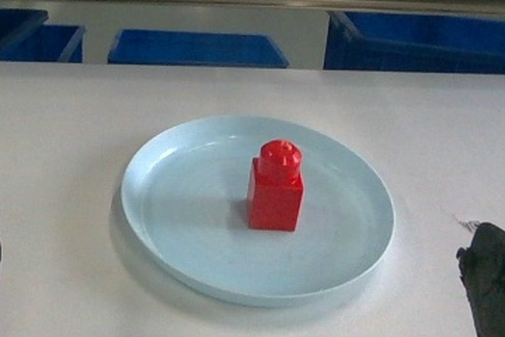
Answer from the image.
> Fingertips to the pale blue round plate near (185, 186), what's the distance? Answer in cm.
30.3
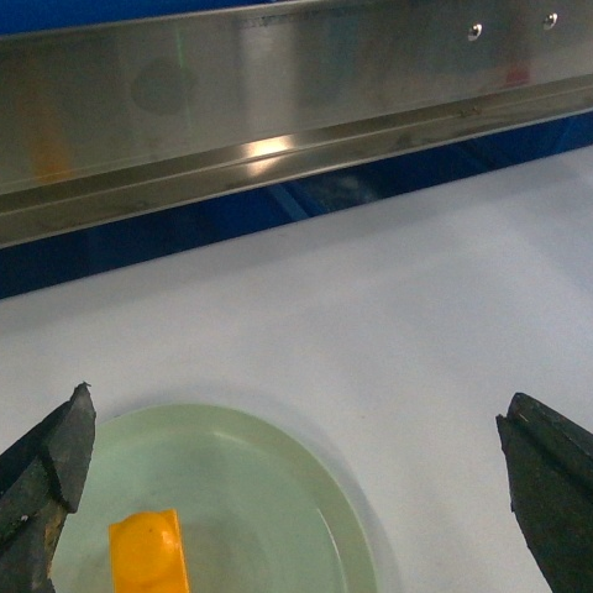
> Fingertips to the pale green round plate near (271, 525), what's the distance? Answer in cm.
17.9
